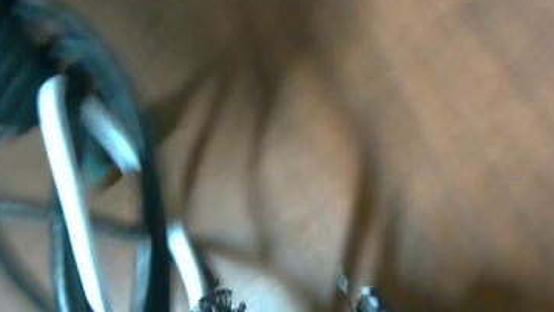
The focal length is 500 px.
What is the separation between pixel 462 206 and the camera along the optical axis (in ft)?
0.453

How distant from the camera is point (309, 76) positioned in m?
0.162

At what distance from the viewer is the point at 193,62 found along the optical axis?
17.5cm

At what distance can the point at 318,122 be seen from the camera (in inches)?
6.15

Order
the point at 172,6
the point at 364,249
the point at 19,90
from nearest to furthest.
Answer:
the point at 19,90 < the point at 364,249 < the point at 172,6

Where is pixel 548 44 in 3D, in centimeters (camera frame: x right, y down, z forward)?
(8.0, -3.3, 14.5)

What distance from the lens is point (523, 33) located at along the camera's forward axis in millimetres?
148

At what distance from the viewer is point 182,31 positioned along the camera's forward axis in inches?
7.10

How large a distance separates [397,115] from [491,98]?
0.090 feet

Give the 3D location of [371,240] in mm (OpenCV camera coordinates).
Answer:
(27, 24, 141)

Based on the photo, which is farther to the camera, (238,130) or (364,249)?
(238,130)

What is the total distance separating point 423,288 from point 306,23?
9.2 centimetres

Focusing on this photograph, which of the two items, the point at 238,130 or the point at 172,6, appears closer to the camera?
the point at 238,130

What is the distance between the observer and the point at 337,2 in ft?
0.552

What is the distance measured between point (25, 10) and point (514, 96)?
0.128m

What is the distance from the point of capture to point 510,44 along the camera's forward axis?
148mm

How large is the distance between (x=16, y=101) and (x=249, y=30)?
89 millimetres

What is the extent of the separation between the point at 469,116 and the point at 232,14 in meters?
0.088

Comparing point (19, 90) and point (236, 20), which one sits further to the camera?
point (236, 20)

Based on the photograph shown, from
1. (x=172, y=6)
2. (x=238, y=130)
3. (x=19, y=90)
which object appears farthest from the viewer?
(x=172, y=6)

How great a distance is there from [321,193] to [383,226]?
0.020 m

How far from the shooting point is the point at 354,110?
0.155 meters

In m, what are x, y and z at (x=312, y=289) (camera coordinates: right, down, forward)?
(0.010, 0.038, 0.141)
